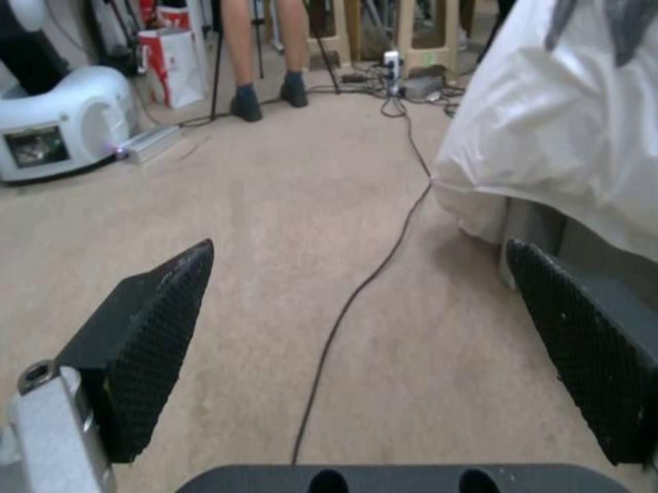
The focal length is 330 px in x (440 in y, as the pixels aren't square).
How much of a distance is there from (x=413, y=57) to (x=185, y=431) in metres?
1.82

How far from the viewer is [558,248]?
0.71 metres

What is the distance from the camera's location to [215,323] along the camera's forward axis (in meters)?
0.74

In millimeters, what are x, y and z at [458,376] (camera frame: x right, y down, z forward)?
(237, 178, 617)

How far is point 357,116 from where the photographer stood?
5.510 feet

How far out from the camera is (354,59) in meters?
2.51

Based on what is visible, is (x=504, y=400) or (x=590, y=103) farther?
(x=504, y=400)

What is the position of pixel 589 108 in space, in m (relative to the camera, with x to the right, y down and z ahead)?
(0.386, -0.157, 0.491)

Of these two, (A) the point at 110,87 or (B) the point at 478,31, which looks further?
(B) the point at 478,31

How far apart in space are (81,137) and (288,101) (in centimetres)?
99.0

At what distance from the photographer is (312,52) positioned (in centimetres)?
229.3

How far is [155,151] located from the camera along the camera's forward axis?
145.6cm

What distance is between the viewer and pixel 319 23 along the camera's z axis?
7.798ft

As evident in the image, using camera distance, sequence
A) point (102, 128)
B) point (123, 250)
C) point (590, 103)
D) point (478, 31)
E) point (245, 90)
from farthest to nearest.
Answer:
point (478, 31) → point (245, 90) → point (102, 128) → point (123, 250) → point (590, 103)

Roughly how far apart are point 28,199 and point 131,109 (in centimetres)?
48.6

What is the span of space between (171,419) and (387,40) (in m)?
2.35

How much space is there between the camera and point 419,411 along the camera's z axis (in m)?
0.57

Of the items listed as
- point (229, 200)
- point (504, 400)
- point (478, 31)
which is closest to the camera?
point (504, 400)

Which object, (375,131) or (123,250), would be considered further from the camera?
(375,131)

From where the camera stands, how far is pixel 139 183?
1.26 metres

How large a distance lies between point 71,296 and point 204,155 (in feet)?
2.32

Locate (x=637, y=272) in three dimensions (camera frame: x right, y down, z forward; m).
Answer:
(0.537, 0.030, 0.578)

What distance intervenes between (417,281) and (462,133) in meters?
0.27
